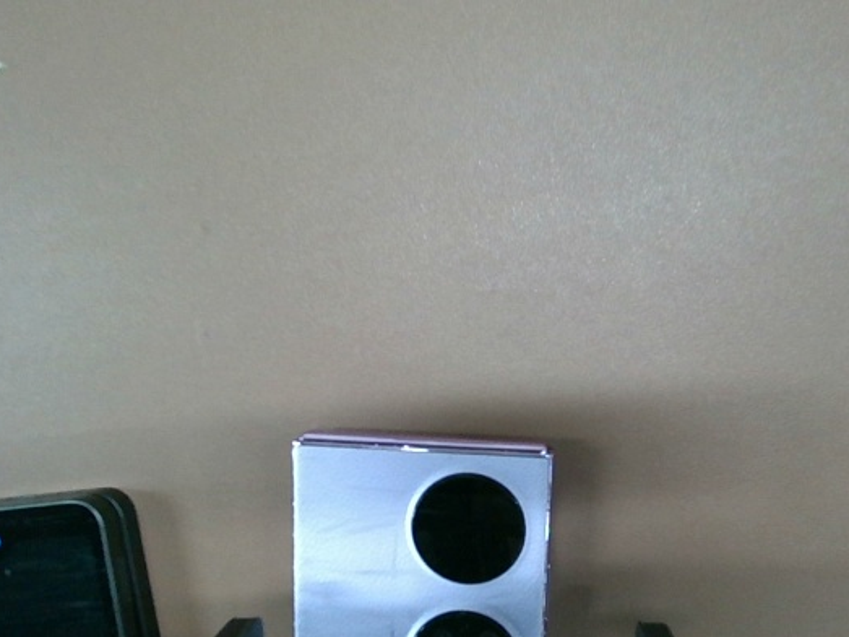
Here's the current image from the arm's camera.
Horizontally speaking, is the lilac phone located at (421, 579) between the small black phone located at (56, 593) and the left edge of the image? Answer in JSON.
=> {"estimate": "no"}
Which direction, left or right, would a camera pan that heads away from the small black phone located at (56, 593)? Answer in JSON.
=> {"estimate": "right"}
